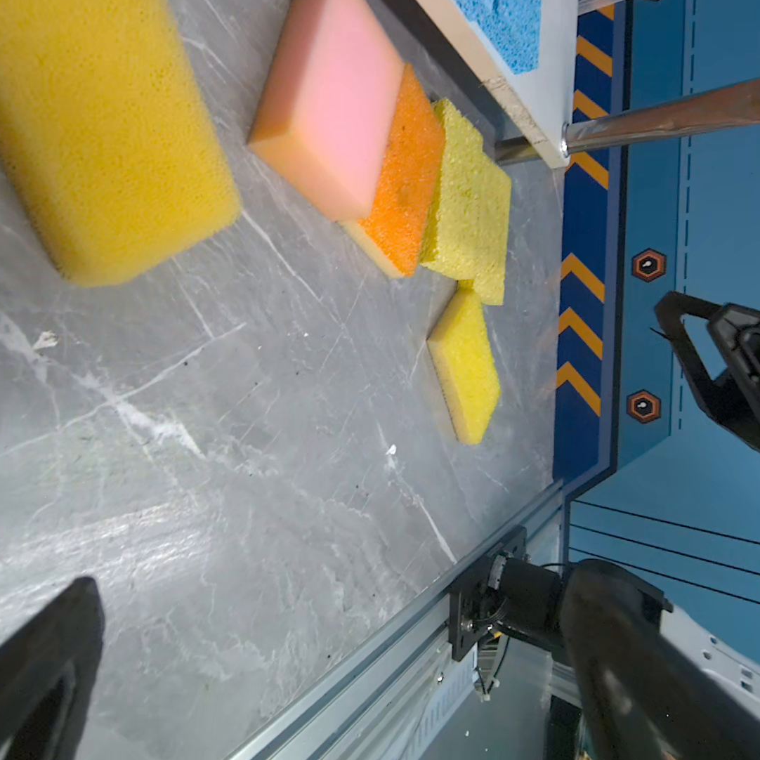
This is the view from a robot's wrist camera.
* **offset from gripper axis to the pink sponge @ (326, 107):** 0.1 cm left, then 7.6 cm up
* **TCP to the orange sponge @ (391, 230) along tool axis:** 23.6 cm
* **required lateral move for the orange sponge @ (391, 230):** right
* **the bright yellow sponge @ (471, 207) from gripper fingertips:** 37.0 cm
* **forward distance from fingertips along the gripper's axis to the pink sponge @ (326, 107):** 19.6 cm
